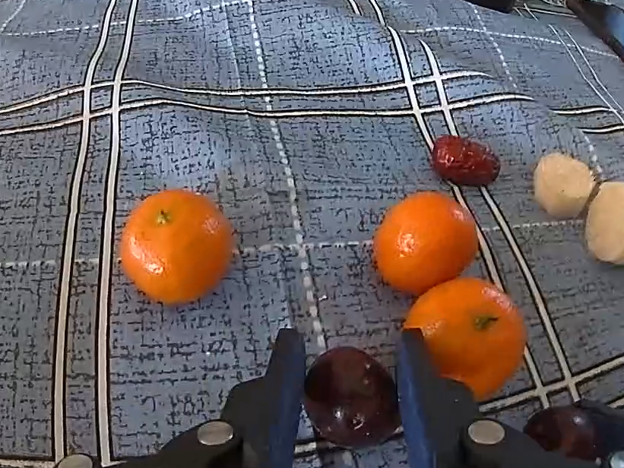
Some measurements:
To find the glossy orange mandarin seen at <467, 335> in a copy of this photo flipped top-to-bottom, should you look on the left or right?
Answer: right
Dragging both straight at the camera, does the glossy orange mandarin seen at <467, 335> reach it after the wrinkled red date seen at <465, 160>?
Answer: no
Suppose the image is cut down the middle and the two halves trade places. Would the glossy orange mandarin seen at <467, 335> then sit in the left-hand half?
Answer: yes
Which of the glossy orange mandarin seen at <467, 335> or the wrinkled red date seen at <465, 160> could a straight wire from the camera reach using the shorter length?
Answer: the glossy orange mandarin
